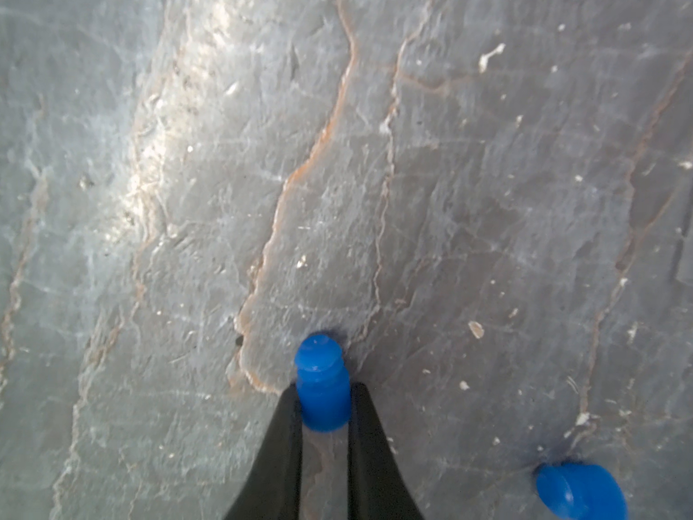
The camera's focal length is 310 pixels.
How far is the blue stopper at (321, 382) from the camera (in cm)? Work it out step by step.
Actual size: about 1.5 cm
Edges: (296, 387), (349, 378)
Size in pixels = sqrt((349 - 296)^2 + (387 - 378)^2) = 54 px
Distance = focal length * actual size / size in pixels = 310 * 1.5 / 54 = 8.6 cm
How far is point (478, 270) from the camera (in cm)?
9.4
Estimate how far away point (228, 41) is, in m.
0.077
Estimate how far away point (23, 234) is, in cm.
8.4
